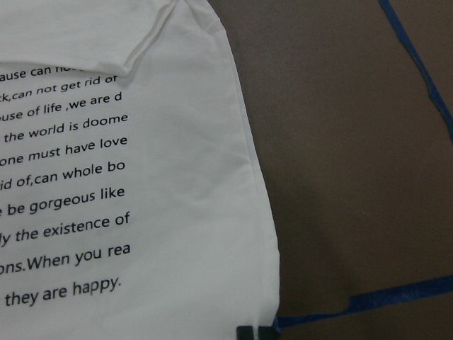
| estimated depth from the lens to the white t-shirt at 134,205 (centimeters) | 25 |
